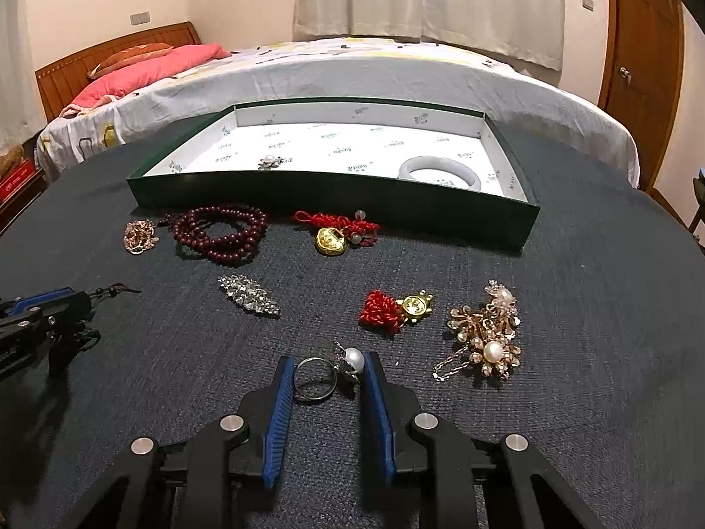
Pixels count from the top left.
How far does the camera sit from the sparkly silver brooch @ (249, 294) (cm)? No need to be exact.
Approx. 16 cm
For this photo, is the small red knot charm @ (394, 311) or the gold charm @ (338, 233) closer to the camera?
The small red knot charm
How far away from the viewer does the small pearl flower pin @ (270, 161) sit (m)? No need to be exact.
Approx. 0.26 m
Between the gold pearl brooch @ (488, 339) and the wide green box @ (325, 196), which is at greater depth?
The wide green box
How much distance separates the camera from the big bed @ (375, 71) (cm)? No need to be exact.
Approx. 45 cm
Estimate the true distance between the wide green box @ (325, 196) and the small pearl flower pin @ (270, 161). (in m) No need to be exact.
Approx. 0.11 m
